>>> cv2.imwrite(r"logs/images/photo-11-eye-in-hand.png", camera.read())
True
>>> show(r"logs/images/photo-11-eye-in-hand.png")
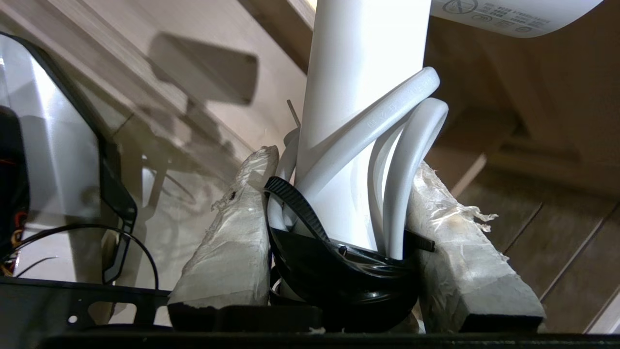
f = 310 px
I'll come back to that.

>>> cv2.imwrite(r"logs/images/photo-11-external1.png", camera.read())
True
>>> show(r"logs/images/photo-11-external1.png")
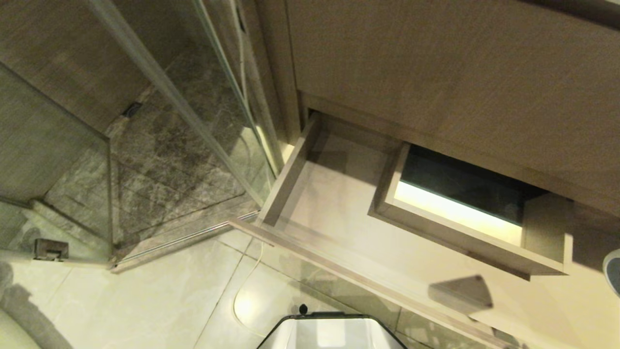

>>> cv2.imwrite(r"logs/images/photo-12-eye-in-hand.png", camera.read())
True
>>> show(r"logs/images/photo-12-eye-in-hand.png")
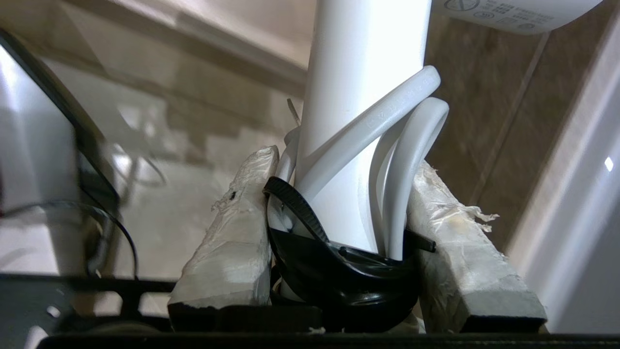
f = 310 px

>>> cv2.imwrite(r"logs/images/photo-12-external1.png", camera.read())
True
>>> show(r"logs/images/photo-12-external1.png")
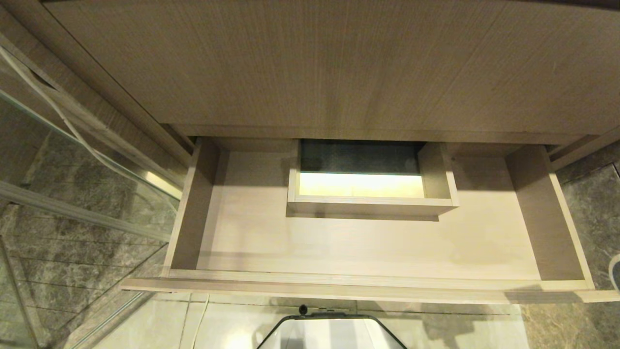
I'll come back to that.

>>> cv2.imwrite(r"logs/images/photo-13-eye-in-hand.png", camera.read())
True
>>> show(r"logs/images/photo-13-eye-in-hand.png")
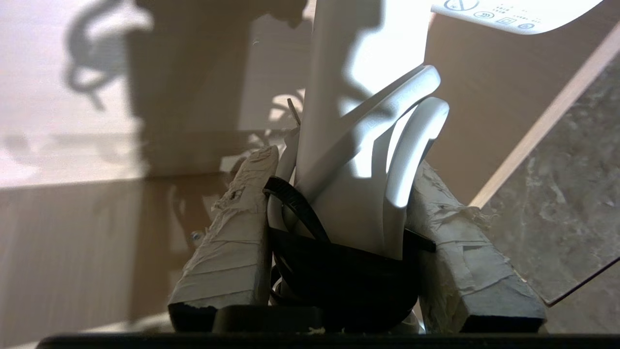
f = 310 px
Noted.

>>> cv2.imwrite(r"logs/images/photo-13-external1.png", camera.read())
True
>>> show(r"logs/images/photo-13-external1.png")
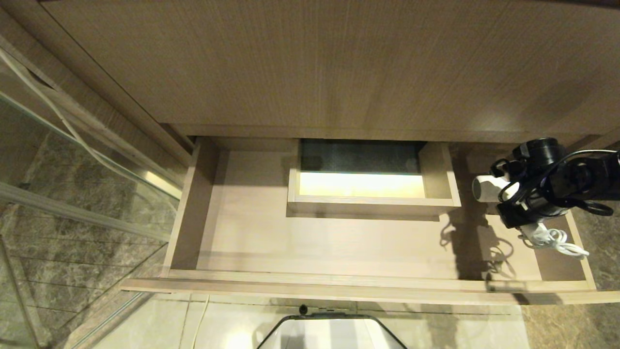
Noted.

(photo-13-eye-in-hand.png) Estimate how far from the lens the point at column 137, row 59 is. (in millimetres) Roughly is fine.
About 210 mm.
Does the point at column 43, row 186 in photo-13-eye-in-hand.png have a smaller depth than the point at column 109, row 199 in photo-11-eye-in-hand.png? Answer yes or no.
Yes.
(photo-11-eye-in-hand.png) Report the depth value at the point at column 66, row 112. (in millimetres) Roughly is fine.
About 438 mm.
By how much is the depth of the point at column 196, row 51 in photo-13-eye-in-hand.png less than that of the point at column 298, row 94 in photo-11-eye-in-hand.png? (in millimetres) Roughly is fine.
331 mm.
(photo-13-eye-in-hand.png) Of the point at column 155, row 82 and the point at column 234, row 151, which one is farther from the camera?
The point at column 234, row 151.
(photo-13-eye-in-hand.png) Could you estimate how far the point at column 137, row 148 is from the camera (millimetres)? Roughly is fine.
About 257 mm.
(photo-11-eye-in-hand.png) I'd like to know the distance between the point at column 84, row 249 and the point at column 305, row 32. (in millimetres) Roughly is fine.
About 497 mm.
